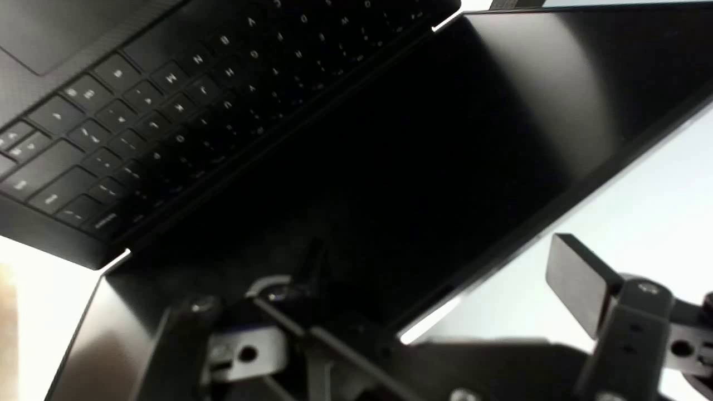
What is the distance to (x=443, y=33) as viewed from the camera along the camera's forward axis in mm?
316

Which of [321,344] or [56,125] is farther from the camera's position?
[56,125]

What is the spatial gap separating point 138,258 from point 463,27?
11.59 inches

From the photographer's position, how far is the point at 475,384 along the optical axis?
0.076 meters

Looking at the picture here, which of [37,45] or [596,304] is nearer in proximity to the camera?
[596,304]

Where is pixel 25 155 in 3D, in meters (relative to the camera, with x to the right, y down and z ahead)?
(-0.185, -0.026, 0.227)

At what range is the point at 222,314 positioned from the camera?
0.343 feet

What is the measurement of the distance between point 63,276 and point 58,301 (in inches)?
1.04

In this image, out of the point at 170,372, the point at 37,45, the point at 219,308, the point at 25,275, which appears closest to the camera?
the point at 170,372

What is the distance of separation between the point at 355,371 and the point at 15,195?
25.5 cm

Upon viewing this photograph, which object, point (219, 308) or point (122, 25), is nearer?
point (219, 308)

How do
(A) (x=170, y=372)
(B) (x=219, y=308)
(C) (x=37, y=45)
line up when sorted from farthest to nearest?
(C) (x=37, y=45)
(B) (x=219, y=308)
(A) (x=170, y=372)

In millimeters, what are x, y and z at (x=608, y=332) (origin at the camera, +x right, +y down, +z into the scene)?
(55, 29, 90)

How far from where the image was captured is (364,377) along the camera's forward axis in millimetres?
82

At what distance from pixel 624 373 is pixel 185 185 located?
11.13 inches

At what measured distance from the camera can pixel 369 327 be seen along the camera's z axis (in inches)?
3.61

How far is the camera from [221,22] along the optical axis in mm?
232

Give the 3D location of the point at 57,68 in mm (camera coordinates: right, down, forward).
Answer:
(-152, -68, 207)

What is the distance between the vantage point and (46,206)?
25.2 cm

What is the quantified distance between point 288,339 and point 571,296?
0.319ft

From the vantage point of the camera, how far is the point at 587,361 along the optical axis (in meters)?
0.080

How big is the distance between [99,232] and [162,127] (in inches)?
3.65

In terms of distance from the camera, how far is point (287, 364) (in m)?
0.116
